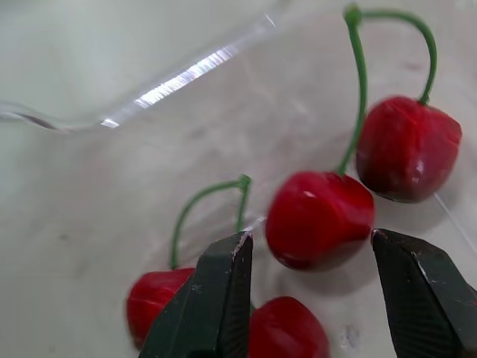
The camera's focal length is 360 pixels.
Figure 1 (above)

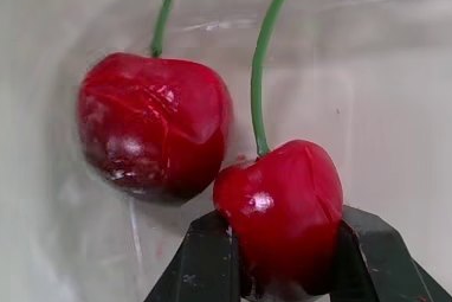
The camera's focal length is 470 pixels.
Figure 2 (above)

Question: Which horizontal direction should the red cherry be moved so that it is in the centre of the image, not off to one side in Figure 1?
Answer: left

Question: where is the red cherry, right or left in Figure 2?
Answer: left

